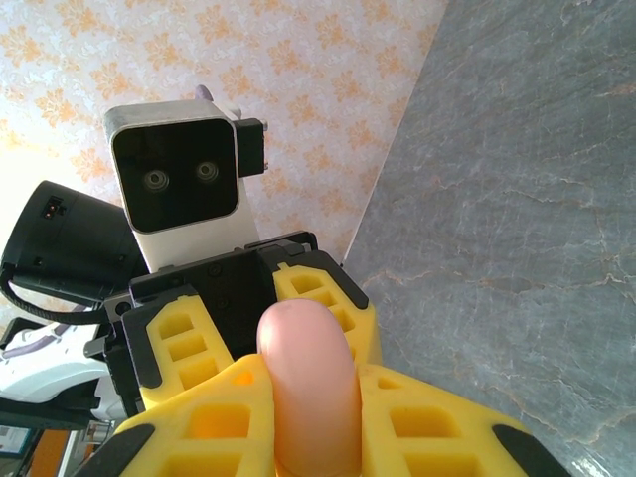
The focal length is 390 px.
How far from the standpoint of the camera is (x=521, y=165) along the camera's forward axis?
1.335 feet

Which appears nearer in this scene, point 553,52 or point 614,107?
point 614,107

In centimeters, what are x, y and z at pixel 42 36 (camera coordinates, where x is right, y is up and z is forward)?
(-41.8, 29.7, 57.5)

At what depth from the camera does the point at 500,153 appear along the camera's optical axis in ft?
1.441

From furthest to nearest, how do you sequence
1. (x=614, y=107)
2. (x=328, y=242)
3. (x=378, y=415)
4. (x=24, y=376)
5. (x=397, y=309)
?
1. (x=328, y=242)
2. (x=397, y=309)
3. (x=24, y=376)
4. (x=614, y=107)
5. (x=378, y=415)

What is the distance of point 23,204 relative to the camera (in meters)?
0.632

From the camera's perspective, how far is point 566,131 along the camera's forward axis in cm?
36.6

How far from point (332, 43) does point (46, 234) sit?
2.029ft

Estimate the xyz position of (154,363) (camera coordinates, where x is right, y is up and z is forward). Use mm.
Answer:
(-48, -37, 111)

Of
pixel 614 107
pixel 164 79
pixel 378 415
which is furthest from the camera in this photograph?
pixel 164 79

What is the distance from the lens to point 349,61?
0.707 metres

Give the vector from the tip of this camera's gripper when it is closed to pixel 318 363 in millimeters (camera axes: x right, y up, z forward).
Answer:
(-1, 9, -14)

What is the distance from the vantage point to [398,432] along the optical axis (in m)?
0.070

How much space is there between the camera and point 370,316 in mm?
131

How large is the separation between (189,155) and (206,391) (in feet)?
0.291

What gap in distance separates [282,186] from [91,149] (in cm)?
32.9

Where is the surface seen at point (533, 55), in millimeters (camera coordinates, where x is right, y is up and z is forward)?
(238, 203, 434)

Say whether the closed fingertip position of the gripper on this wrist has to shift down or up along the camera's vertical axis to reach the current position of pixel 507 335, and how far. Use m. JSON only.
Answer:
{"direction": "down", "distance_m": 0.060}

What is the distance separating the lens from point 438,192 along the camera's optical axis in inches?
20.72

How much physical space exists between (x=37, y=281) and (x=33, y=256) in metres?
0.017

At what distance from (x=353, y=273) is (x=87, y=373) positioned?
42.8 centimetres

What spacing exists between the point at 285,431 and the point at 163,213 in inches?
3.84

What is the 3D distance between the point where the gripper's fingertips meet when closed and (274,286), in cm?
6.2

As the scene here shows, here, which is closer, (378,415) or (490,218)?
(378,415)

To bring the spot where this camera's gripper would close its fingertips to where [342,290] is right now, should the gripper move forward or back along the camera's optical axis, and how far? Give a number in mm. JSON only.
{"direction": "forward", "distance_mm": 49}

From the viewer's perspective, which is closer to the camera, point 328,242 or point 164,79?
point 164,79

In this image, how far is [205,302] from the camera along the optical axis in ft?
0.528
